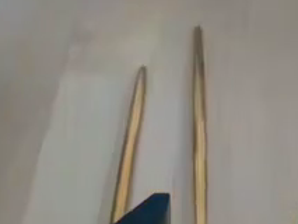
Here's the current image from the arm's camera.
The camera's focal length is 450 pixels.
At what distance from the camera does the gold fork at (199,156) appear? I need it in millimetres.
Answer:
224 mm
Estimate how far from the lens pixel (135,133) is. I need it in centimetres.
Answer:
23 cm
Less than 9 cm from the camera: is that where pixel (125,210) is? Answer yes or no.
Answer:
no
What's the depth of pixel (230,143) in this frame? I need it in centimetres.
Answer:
23 cm
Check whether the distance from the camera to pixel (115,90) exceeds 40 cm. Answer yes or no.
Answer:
no
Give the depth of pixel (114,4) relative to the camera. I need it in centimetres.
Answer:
26 cm
